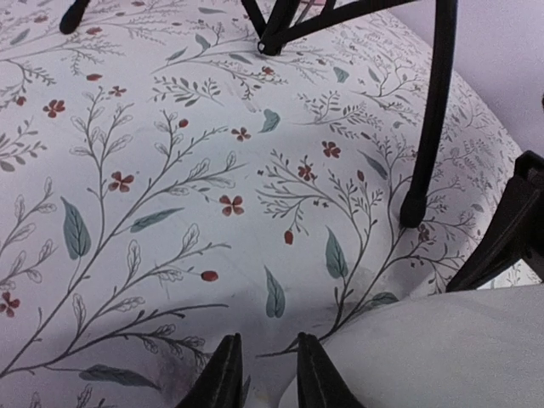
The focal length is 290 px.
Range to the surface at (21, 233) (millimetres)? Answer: 107
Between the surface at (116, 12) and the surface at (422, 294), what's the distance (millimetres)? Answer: 365
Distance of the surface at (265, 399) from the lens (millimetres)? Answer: 111
